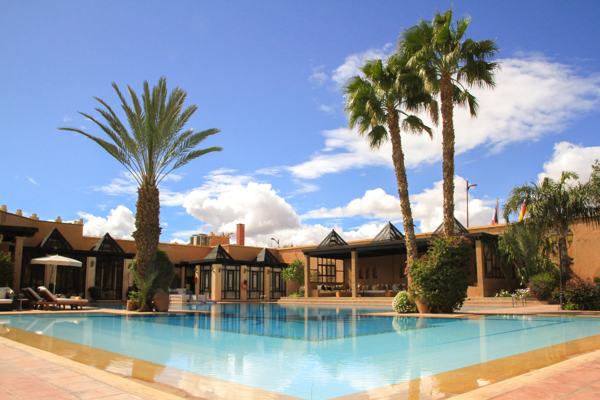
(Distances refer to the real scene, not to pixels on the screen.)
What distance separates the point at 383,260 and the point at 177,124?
21645 mm

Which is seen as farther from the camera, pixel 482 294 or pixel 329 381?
pixel 482 294

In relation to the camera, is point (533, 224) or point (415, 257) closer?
point (415, 257)

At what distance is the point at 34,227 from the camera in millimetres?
23312

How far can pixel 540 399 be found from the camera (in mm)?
3232

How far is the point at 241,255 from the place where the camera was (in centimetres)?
3544

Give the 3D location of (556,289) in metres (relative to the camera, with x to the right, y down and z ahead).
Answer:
(11.21, 3.91, 18.55)

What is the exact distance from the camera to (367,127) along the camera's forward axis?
16.2 meters

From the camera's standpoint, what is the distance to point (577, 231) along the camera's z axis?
23141 mm

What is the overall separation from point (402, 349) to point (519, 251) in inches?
690

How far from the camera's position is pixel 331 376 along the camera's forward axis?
481 cm

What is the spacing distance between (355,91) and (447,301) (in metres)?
7.98

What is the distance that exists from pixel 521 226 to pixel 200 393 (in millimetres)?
20680

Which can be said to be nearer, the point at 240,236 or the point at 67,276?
the point at 67,276

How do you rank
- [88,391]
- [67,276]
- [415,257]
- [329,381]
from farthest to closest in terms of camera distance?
[67,276], [415,257], [329,381], [88,391]

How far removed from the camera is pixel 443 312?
13906 mm

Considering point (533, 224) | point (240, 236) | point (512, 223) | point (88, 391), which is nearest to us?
point (88, 391)

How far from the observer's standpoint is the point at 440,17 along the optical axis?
14344 mm

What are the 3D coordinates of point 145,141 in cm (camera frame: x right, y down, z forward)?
(-569, -216, 1562)

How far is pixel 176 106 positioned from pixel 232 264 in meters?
18.8

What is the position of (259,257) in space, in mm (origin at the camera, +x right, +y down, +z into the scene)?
(-3441, 4861, 35938)

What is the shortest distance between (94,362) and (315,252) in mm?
25996

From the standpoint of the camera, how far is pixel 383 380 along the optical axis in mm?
4508
